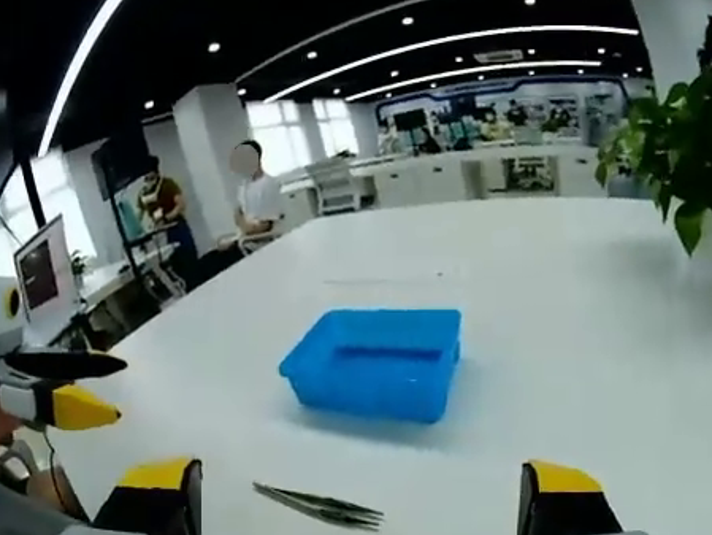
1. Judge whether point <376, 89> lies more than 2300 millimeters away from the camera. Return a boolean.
True
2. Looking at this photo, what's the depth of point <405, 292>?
545 millimeters.
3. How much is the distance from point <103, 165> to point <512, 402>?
2221 millimeters.
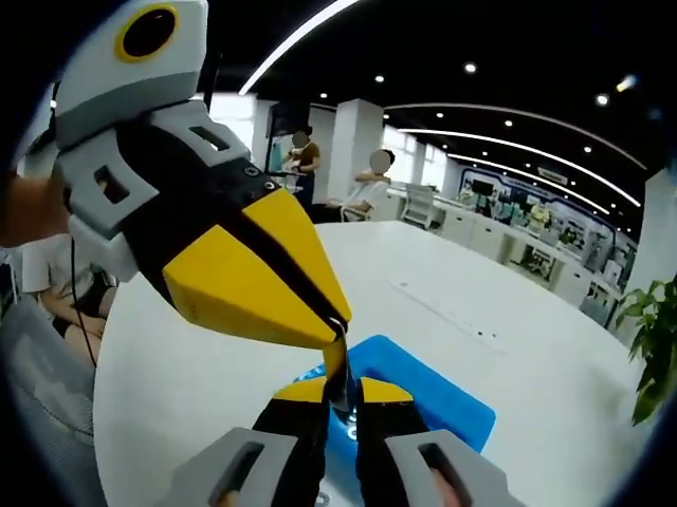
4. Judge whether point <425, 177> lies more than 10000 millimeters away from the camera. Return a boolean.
False
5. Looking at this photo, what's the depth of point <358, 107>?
3058 millimeters.
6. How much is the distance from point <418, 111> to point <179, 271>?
4781 millimeters.
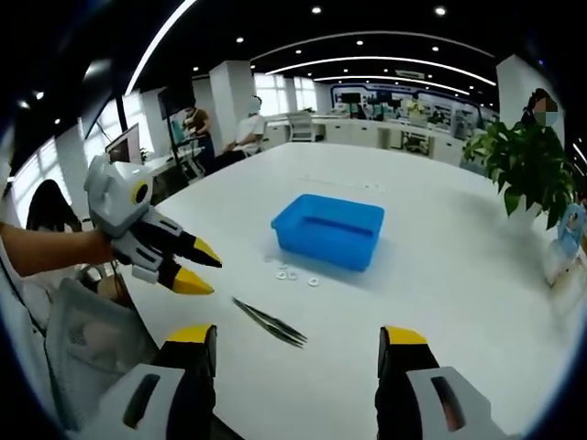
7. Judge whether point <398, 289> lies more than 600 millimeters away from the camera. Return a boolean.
False
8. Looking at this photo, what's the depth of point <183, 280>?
177 millimeters.
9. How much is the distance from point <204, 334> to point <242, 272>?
233 millimeters.
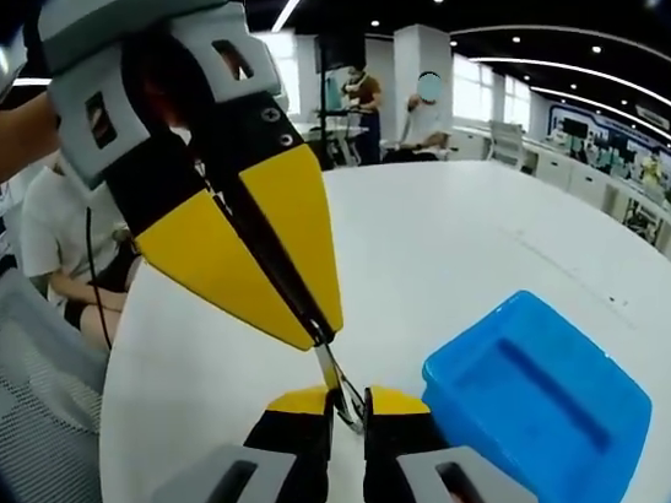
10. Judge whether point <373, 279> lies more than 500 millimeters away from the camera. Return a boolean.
False
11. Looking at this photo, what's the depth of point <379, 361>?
192 millimeters.
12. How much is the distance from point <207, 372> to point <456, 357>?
194 millimeters.
